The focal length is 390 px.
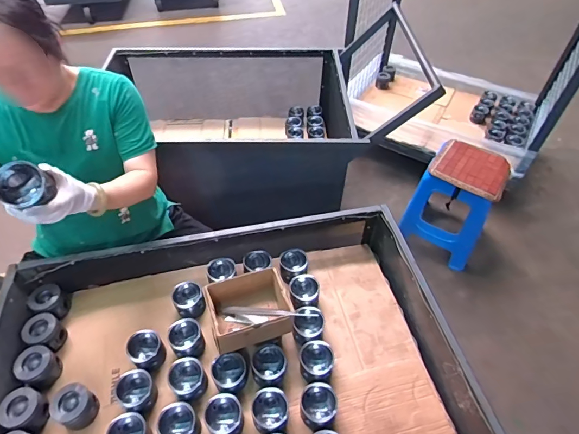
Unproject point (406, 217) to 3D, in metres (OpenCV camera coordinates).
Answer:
(0.519, 0.000, 1.727)

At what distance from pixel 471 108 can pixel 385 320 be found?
5.127ft

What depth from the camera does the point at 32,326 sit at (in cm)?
100.3

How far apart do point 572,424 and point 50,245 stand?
170.7 cm

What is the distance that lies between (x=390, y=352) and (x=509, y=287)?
0.859 meters

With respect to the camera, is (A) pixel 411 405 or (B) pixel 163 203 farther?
(B) pixel 163 203

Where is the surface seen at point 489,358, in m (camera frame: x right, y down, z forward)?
(0.795, 0.562, 1.575)

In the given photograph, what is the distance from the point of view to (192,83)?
2104 mm

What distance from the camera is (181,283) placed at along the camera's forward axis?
1092mm

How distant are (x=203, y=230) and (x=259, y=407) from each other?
614mm

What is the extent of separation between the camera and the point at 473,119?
2088mm

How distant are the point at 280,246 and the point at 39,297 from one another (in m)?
0.716

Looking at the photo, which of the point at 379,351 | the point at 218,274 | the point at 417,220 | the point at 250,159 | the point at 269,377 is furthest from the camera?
the point at 417,220

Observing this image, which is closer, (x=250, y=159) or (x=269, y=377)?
(x=269, y=377)

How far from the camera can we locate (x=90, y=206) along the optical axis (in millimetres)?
828

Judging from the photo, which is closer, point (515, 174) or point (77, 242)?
point (77, 242)

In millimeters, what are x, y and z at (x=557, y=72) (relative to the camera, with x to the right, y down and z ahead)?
(1227, -662, 1781)

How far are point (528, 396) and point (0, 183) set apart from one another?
1.570 m

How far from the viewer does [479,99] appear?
2.120 m

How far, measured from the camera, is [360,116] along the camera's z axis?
7.014 ft

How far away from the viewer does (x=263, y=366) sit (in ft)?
3.157

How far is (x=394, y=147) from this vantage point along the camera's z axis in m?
2.094

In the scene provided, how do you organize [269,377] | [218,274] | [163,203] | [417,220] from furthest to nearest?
1. [417,220]
2. [163,203]
3. [218,274]
4. [269,377]
